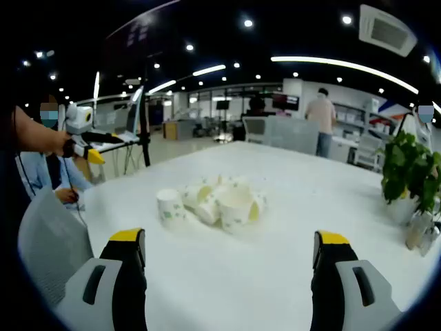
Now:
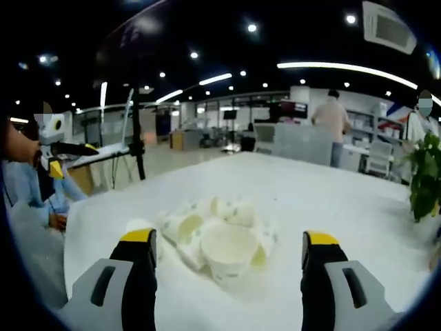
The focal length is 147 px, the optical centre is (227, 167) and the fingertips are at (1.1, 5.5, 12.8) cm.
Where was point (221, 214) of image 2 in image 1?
[226, 184]
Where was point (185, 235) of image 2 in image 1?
[203, 198]
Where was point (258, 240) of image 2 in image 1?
[254, 199]
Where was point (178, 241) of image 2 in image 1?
[198, 203]
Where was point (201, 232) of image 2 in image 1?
[214, 195]
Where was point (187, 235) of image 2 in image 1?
[204, 198]
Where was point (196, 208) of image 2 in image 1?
[206, 182]
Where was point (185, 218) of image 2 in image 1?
[200, 188]
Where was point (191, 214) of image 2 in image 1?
[204, 185]
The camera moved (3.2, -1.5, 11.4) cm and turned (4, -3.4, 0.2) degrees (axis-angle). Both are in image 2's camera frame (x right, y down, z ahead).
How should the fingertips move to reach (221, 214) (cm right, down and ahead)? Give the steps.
In image 1: (226, 184)
Lens distortion: too large to triangulate
Estimated depth ≈ 29.8 cm
Right of the camera ≈ -1.3 cm
Down from the camera ≈ 9.8 cm
From the fingertips = (right, down, depth) - fingertips = (-1.3, 9.8, 29.8) - (1.1, 5.5, 12.8) = (-2.4, 4.3, 17.0) cm
If I closed now, would that point be between the fingertips? no
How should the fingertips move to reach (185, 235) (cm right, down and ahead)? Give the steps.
In image 1: (203, 198)
Lens distortion: too large to triangulate
Estimated depth ≈ 21.3 cm
Right of the camera ≈ -6.9 cm
Down from the camera ≈ 11.0 cm
From the fingertips = (right, down, depth) - fingertips = (-6.9, 11.0, 21.3) - (1.1, 5.5, 12.8) = (-8.0, 5.5, 8.5) cm
If I closed now, would that point be between the fingertips? no
